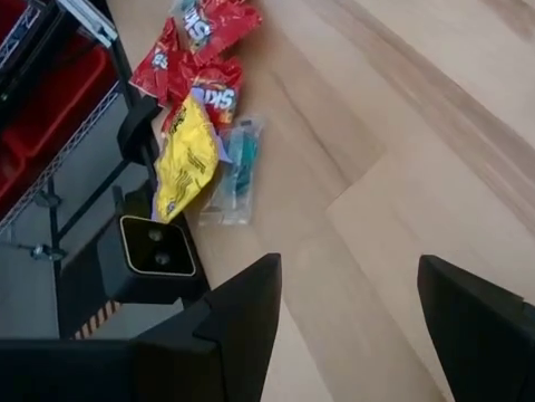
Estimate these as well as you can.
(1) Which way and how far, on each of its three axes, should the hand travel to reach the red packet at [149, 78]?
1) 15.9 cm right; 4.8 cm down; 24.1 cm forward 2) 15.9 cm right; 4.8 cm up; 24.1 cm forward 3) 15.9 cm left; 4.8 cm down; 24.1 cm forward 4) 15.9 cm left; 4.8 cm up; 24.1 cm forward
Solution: 4)
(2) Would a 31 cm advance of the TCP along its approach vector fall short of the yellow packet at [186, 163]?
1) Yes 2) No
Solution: 2)
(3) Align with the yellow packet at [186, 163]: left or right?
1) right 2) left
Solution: 2)
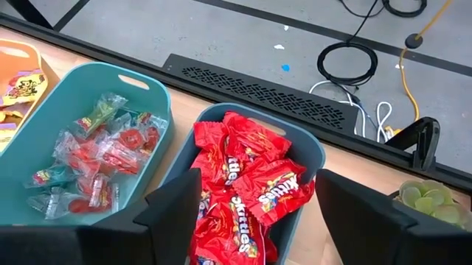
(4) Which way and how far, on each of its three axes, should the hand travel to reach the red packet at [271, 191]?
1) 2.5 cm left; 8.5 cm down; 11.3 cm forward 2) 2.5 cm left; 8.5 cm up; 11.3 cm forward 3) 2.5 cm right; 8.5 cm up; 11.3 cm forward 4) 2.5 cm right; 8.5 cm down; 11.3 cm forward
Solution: 4)
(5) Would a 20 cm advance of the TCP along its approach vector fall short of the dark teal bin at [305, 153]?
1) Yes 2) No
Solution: 2)
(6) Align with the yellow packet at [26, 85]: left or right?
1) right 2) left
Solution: 2)
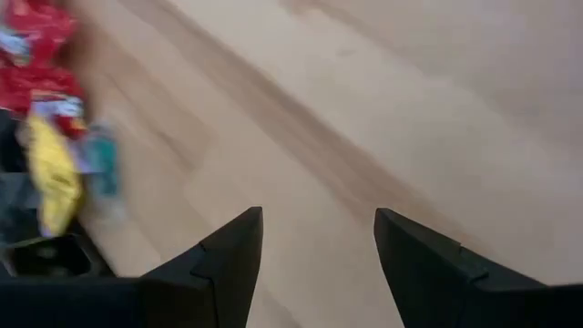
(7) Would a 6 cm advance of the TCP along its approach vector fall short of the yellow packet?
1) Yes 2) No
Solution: 1)
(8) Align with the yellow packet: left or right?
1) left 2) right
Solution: 1)
